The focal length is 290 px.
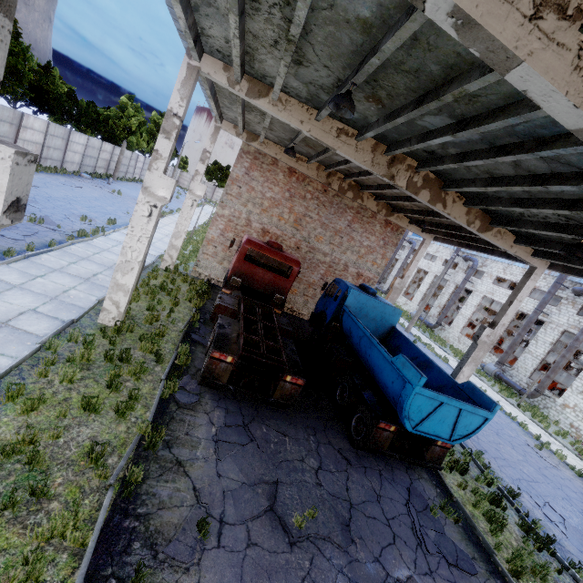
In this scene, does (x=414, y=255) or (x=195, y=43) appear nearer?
(x=195, y=43)

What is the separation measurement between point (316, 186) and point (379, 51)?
12170 mm

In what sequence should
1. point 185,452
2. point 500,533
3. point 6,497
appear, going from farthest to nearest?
point 500,533 → point 185,452 → point 6,497

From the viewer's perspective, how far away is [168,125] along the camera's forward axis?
7582 millimetres

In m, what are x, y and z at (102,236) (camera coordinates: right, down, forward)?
(-10.29, -3.00, 15.88)

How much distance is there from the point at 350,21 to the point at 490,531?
12.3 meters

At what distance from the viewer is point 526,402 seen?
83.3ft

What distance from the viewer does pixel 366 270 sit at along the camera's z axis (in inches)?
714

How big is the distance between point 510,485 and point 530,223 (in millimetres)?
9114

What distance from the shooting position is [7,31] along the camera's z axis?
235 cm

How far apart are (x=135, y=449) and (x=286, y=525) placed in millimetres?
3313

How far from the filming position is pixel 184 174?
69938 mm

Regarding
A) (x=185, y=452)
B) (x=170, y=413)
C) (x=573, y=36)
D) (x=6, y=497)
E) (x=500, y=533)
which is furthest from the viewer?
(x=500, y=533)

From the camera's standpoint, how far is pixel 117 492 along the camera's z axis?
4.96 m

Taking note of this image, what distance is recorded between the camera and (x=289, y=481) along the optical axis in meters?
6.67

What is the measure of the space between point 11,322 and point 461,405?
11786 mm

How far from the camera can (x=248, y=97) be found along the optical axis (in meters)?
7.66

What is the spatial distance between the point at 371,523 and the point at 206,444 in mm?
4196

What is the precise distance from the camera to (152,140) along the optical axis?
173 ft

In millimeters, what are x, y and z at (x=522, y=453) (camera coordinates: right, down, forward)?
(11468, 8030, 14477)

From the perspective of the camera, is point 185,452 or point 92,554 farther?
point 185,452

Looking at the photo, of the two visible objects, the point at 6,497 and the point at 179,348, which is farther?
the point at 179,348

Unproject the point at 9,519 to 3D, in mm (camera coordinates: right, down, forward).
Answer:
(-3925, 3177, 4059)
